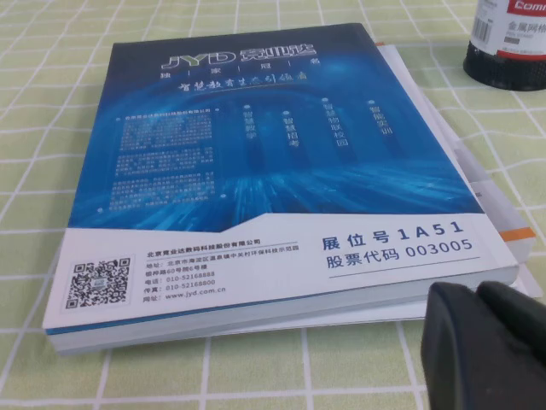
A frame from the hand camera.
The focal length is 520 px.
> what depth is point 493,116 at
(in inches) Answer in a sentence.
The picture puts point 493,116 at a depth of 16 inches.
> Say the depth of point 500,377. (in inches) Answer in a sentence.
The scene depth at point 500,377 is 3 inches.
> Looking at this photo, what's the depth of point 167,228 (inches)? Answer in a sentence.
In this image, the depth of point 167,228 is roughly 11 inches.
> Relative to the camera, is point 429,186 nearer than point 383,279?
No.
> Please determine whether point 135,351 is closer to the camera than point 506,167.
Yes.
